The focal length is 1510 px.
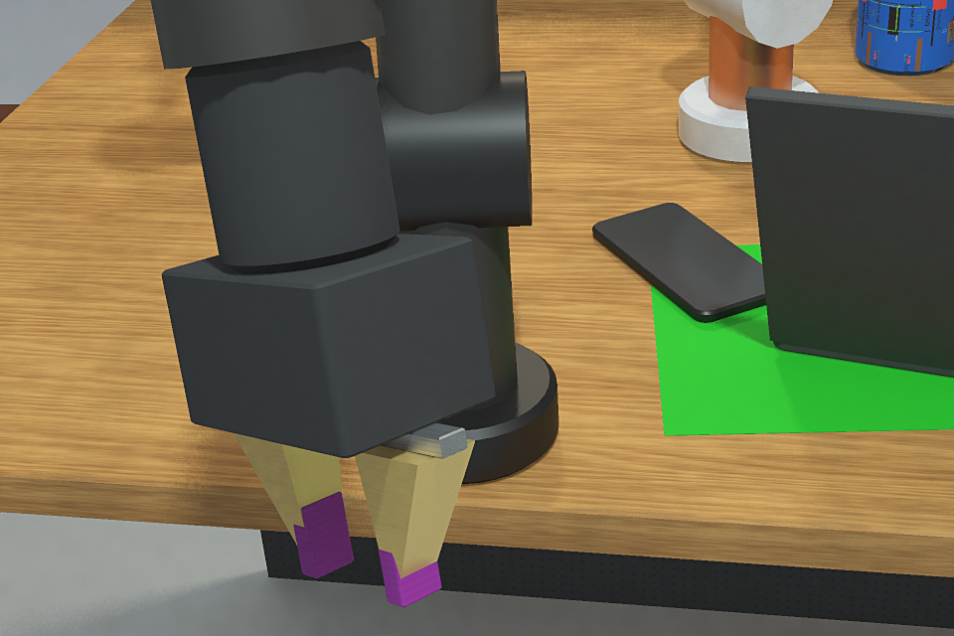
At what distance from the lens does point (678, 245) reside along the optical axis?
1007mm

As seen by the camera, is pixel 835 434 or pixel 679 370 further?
pixel 679 370

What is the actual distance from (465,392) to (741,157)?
75.0 cm

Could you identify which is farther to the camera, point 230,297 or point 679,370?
point 679,370

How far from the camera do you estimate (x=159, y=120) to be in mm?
1272

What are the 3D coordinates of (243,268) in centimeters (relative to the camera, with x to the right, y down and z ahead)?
(-6.2, -1.3, 40.3)

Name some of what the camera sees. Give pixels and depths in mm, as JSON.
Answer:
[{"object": "phone", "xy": [686, 260], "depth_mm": 989}]

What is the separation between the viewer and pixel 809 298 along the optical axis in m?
0.855

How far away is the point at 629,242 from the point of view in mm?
1015

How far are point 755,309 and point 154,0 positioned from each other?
61.6cm

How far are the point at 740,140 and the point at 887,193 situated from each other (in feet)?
1.171

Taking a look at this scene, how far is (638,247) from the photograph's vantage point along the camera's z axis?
39.68 inches

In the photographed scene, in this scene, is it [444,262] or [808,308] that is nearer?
[444,262]

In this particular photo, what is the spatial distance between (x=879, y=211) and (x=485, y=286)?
0.207 metres

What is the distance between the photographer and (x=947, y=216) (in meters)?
0.762

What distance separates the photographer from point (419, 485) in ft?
1.307

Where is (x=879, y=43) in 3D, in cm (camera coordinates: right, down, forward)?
(33.2, -22.7, 124.2)

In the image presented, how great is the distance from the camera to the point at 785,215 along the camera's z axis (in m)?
0.804
